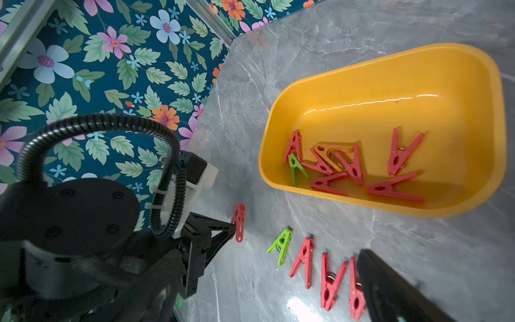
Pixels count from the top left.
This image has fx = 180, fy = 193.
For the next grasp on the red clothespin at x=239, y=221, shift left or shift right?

Left.

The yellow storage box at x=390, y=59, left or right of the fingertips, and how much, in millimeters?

143 millimeters right.

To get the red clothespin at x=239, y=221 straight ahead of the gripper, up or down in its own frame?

Down.

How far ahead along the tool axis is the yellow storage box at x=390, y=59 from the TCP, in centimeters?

Approximately 17.2 centimeters.

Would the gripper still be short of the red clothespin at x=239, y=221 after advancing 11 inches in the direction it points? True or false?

False.

